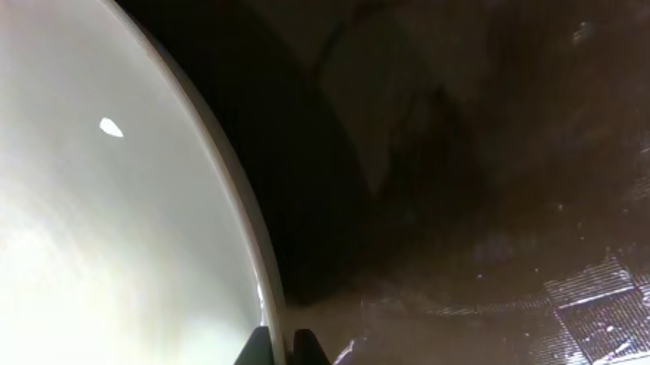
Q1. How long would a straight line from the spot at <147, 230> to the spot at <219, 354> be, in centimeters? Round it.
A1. 4 cm

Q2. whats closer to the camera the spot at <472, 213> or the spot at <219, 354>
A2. the spot at <472, 213>

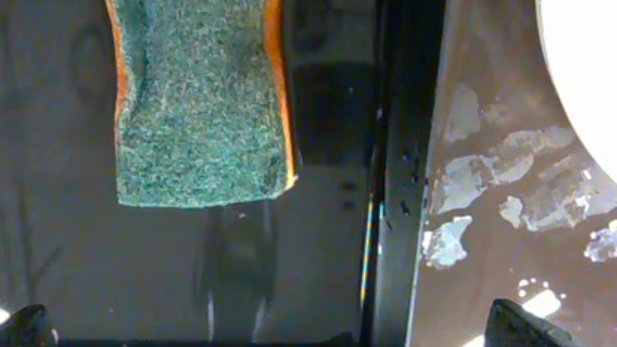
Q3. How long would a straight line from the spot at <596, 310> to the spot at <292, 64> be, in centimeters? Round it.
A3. 16 cm

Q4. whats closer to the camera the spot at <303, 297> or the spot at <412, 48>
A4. the spot at <412, 48>

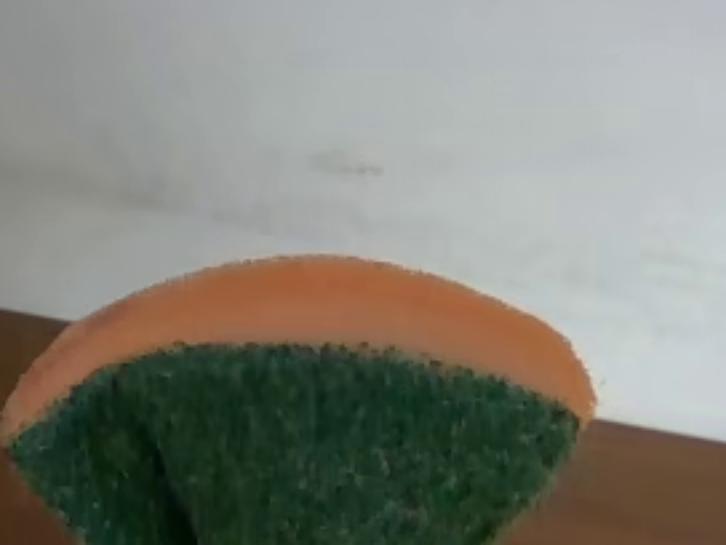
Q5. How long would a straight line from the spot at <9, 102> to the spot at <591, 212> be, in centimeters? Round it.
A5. 34 cm

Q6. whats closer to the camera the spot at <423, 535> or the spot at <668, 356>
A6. the spot at <423, 535>

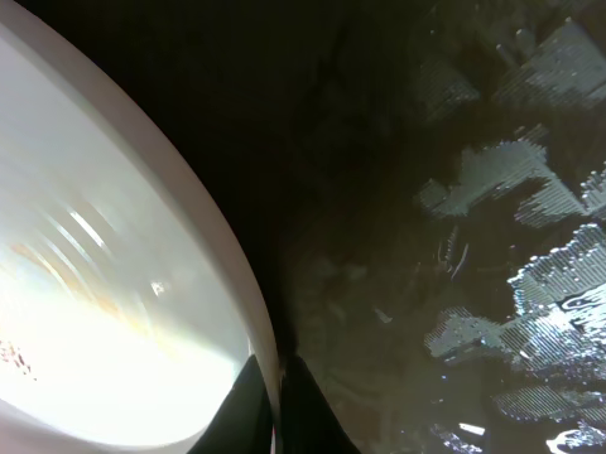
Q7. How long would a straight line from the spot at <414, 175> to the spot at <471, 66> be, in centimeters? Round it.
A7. 2 cm

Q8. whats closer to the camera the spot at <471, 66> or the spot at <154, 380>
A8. the spot at <471, 66>

